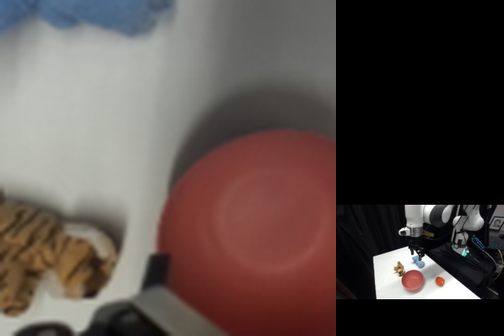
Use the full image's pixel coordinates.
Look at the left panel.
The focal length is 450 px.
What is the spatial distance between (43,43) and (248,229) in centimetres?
21.4

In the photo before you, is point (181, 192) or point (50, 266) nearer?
point (181, 192)

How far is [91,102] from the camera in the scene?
0.358m

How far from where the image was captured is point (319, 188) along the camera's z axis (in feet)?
1.140

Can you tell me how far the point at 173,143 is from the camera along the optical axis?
359 millimetres

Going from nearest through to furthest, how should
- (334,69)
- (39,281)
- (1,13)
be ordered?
1. (1,13)
2. (334,69)
3. (39,281)

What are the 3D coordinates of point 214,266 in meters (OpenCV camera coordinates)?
(0.038, 0.081, 0.363)

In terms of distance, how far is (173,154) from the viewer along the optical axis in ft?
1.185

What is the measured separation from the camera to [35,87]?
14.18 inches

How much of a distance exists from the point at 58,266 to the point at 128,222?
68mm

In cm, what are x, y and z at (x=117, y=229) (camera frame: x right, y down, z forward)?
(-4.2, 5.2, 38.1)

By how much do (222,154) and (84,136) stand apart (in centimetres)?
11.6

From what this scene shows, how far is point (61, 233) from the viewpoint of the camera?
0.349 metres

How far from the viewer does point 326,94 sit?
1.109 ft

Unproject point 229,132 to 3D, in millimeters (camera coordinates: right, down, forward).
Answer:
(48, -27, 352)

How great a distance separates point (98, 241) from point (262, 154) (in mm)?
141

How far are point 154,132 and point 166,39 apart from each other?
70 mm

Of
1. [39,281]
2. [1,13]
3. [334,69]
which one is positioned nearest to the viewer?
[1,13]

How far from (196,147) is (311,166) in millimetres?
91

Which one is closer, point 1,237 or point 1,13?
point 1,13

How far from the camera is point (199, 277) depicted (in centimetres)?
35.1

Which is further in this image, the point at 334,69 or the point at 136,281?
the point at 136,281

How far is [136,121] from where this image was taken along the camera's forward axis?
358 mm
